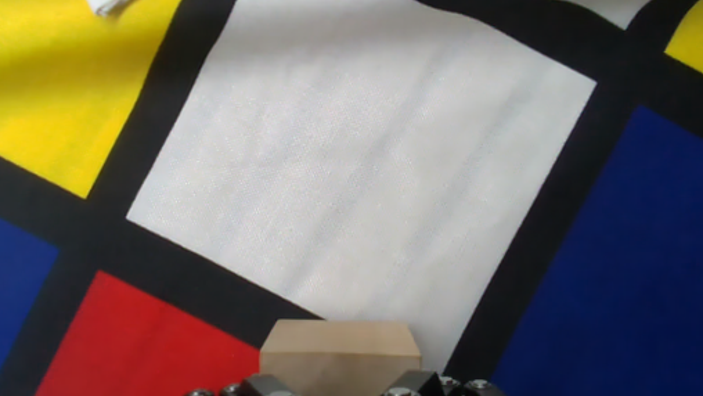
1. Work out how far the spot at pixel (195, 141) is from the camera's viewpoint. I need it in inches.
11.5
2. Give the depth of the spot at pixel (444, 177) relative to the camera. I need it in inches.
11.6
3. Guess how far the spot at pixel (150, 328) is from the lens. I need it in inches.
11.6
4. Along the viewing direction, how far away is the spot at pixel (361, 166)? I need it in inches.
11.6
